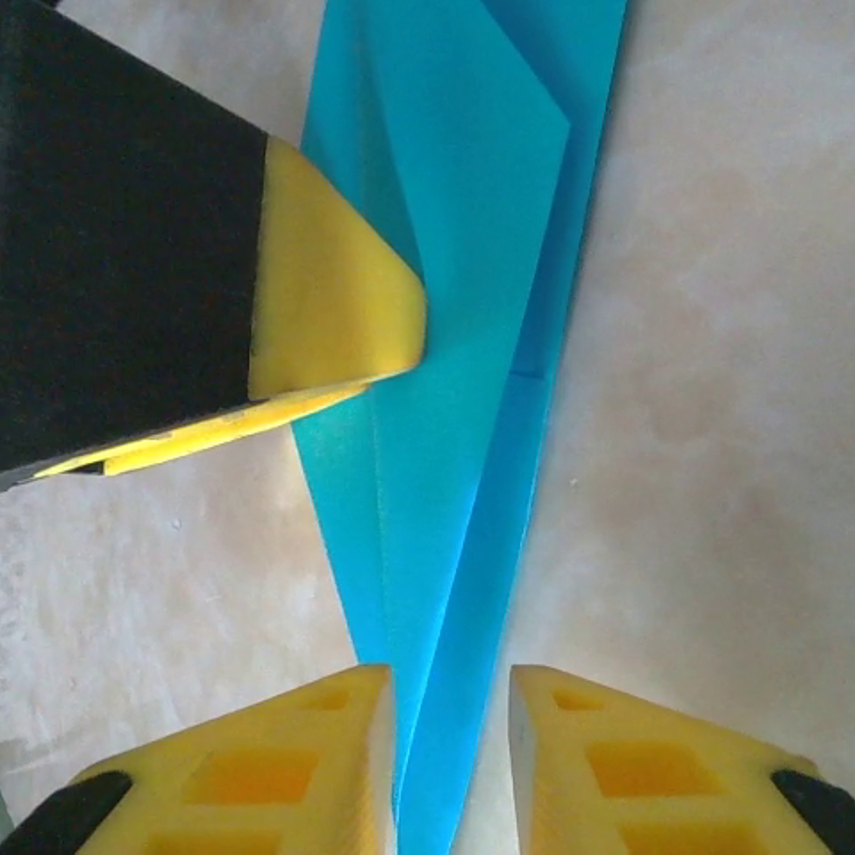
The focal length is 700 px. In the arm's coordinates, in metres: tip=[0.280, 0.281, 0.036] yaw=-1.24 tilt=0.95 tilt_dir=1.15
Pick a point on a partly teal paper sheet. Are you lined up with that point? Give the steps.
Partly teal paper sheet: pixel (455, 116)
Spot straight below the gripper: (571, 671)
Gap right in the picture ≈ -0.013 m
Gap up in the picture ≈ 0.097 m
Picture right, in the arm's axes = (cos(yaw), sin(yaw)) = (cos(-1.24), sin(-1.24)) = (0.325, -0.946)
Picture up, in the arm's axes = (-sin(yaw), cos(yaw)) = (0.946, 0.325)
Move = gap right × picture right + gap up × picture up = -0.013 × (0.325, -0.946) + 0.097 × (0.946, 0.325) = (0.088, 0.044) m
Goal = tip + move = (0.280, 0.281) + (0.088, 0.044) = (0.368, 0.325) m
Distance to move = √(0.088² + 0.044²) = 0.098 m
Lined up (within 0.02 m)? 0.098 ≥ 0.02, so no
